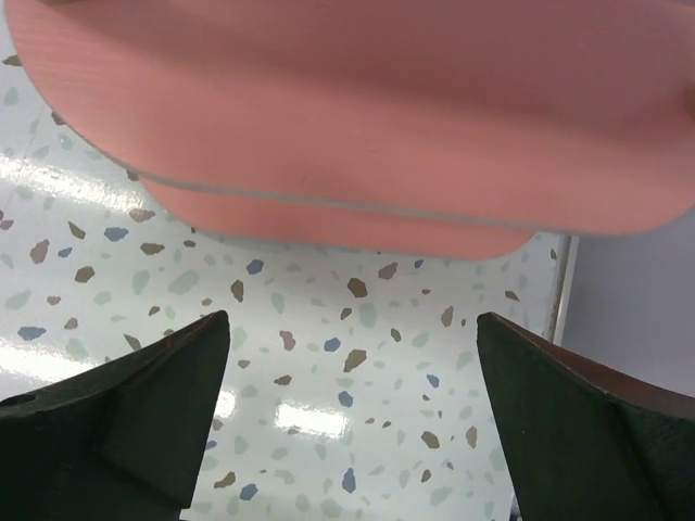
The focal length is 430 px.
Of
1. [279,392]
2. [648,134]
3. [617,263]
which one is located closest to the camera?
[648,134]

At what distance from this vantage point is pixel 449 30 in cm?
22.9

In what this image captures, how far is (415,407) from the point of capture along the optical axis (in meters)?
0.408

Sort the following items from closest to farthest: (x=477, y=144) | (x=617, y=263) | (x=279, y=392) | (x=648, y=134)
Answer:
(x=477, y=144) → (x=648, y=134) → (x=279, y=392) → (x=617, y=263)

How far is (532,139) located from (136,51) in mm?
204

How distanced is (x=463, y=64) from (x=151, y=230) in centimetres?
28.7

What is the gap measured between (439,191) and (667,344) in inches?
11.55

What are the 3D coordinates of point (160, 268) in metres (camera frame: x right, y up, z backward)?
(-0.171, -0.001, -0.370)

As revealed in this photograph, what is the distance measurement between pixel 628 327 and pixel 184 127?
0.423 metres

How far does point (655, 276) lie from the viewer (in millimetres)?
396

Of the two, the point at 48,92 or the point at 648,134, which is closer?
the point at 48,92

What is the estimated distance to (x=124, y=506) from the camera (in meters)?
0.084

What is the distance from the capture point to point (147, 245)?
1.212ft

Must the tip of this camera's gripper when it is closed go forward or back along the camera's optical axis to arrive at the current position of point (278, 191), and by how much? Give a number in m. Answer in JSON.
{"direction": "forward", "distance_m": 0.052}

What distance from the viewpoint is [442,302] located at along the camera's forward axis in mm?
423

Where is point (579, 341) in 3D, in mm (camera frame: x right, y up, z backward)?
(243, -81, -463)

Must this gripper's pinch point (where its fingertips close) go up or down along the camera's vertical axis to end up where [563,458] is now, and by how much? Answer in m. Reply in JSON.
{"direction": "down", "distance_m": 0.021}

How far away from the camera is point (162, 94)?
19.4 cm

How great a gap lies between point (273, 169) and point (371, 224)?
187 mm

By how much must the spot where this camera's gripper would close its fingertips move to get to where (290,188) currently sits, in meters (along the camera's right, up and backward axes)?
(-0.030, 0.055, -0.054)

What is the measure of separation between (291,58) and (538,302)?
13.91 inches

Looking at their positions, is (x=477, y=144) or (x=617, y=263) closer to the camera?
(x=477, y=144)

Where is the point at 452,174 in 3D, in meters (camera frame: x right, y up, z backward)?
(0.050, 0.048, -0.221)

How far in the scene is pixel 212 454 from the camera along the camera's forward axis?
1.202 ft

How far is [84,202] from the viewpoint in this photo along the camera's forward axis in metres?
0.362

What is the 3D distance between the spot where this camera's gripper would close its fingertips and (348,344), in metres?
0.256

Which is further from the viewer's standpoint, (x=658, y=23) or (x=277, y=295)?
(x=277, y=295)
